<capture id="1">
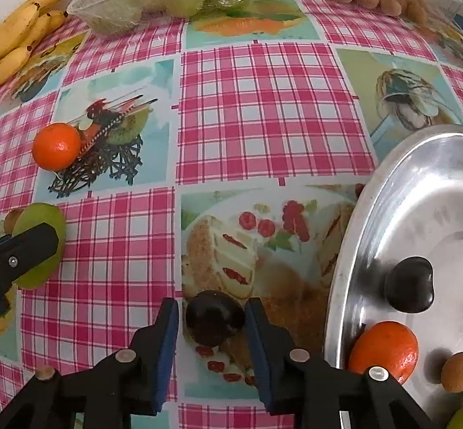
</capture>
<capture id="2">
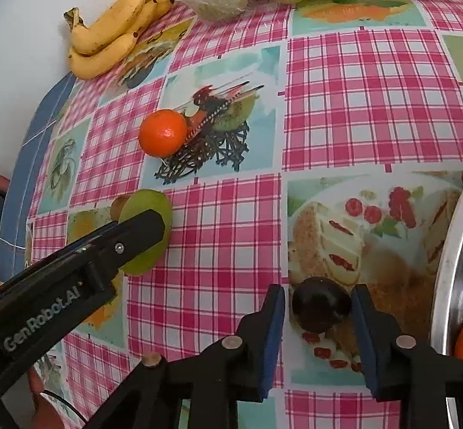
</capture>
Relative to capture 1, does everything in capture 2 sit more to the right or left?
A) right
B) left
A
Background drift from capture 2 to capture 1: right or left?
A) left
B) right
A
